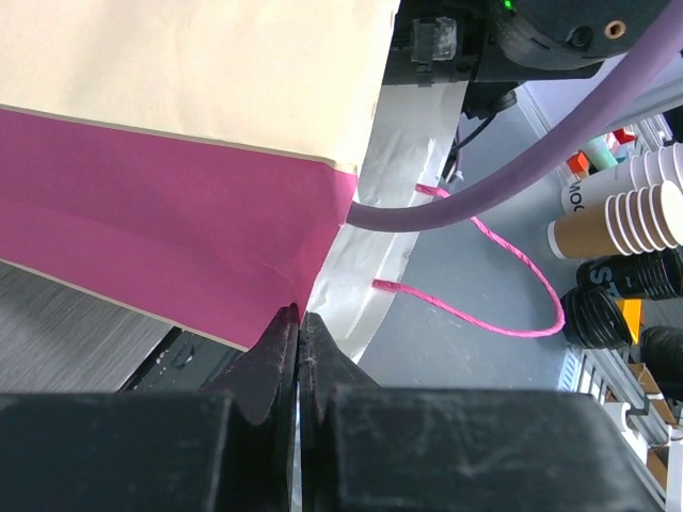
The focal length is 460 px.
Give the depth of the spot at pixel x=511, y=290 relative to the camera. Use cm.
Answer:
Roughly 65.2 centimetres.
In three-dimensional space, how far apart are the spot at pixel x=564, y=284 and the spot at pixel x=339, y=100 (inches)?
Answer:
Looks like 28.8 inches.
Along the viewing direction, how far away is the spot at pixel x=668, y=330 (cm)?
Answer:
That's 291.1 centimetres.
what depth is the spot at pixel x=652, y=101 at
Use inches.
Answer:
28.9 inches, roughly.
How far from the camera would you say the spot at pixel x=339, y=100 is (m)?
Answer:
0.118 metres or so.
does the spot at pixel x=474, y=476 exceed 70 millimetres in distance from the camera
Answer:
no
